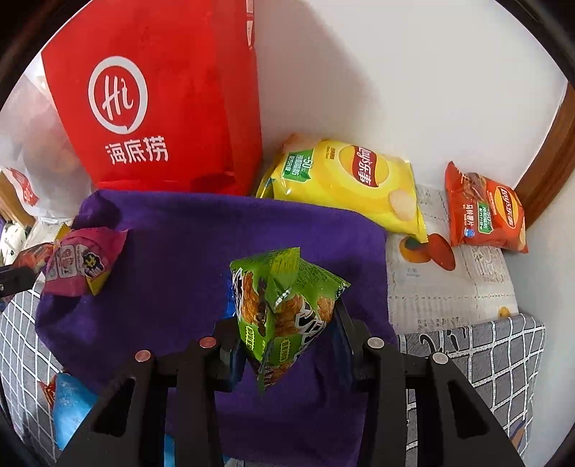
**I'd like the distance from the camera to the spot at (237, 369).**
72mm or so.

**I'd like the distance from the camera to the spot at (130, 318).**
159mm or so.

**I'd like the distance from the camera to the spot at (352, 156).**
229mm or so.

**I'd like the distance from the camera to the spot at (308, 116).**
237mm or so.

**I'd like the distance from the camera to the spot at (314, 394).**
131mm or so.

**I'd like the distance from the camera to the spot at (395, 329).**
167mm or so.

